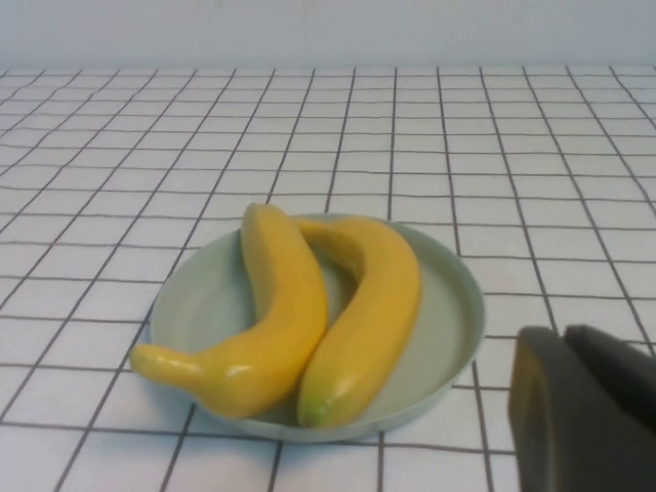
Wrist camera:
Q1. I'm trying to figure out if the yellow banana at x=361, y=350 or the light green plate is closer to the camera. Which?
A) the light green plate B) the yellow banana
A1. B

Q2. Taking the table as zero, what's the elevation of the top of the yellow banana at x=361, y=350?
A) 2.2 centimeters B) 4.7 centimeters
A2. B

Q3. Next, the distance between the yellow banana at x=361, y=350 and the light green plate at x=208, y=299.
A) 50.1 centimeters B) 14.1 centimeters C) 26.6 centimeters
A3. B

